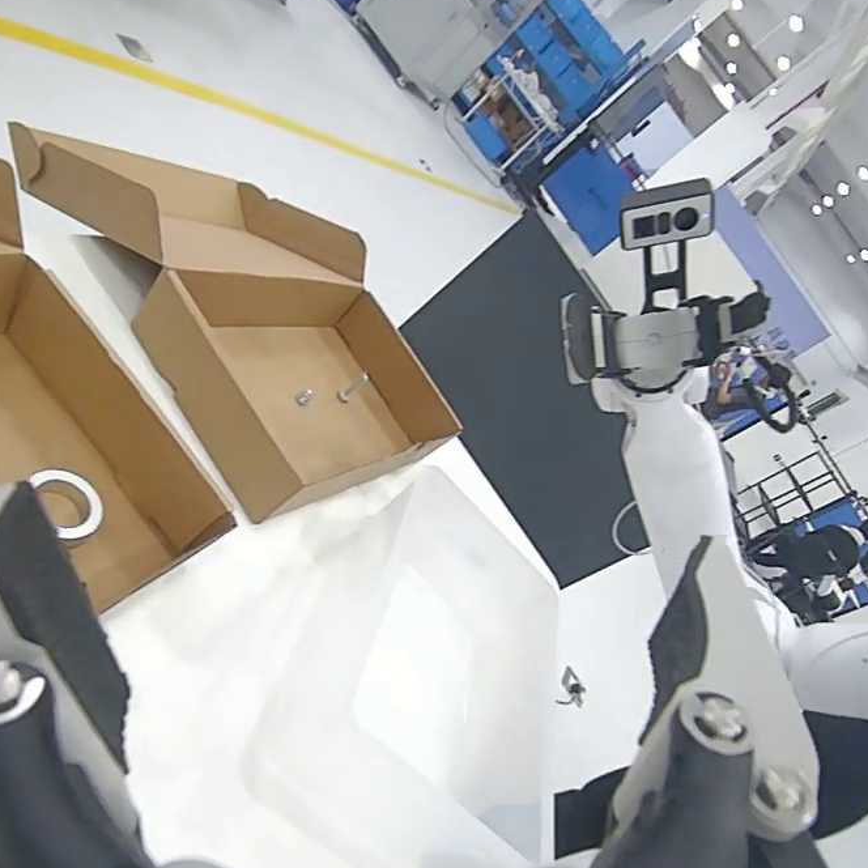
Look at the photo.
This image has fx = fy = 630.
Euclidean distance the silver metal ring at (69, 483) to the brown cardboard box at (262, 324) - 34cm
